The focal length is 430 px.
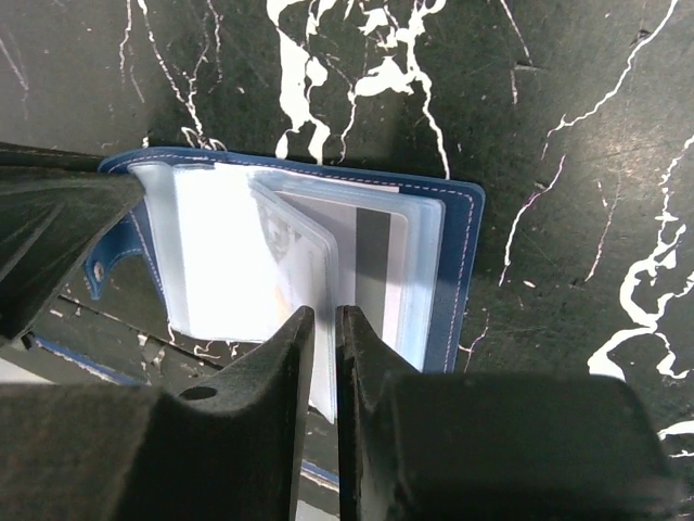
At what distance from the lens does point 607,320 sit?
157 mm

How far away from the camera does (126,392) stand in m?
0.033

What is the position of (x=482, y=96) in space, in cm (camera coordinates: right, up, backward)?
(4.1, 5.1, -12.9)

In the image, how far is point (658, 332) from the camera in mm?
152

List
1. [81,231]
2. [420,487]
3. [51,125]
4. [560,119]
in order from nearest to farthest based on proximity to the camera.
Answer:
[420,487] < [560,119] < [81,231] < [51,125]

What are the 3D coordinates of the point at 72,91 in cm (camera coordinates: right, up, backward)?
(-11.9, 7.4, -18.2)

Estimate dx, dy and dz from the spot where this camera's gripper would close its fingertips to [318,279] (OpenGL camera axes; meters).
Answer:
(-0.003, 0.011, -0.010)

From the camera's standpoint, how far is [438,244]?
158mm

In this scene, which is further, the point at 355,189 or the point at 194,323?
the point at 194,323

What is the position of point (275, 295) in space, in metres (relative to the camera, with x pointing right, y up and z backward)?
(-0.032, -0.014, -0.193)

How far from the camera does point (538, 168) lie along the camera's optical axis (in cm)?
13.5

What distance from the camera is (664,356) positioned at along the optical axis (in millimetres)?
157

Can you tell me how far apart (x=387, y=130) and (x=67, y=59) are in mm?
137

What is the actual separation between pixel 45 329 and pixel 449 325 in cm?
31.8

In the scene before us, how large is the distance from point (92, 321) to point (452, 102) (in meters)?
0.281

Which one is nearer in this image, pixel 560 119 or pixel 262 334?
pixel 560 119

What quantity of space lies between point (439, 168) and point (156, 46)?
0.113m

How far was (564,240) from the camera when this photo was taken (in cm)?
14.5

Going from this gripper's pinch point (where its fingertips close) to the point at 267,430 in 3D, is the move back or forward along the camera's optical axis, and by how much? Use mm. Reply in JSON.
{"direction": "back", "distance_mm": 83}

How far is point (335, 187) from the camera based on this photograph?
158mm

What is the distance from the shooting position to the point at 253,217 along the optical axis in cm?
18.0

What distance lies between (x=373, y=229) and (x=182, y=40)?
96mm

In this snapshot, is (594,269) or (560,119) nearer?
(560,119)

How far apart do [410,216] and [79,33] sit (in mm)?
146

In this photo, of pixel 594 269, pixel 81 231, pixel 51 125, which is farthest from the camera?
pixel 51 125

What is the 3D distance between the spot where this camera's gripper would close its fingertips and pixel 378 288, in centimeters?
2.9

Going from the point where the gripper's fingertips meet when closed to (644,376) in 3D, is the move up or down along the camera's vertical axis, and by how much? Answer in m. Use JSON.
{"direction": "down", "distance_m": 0.027}
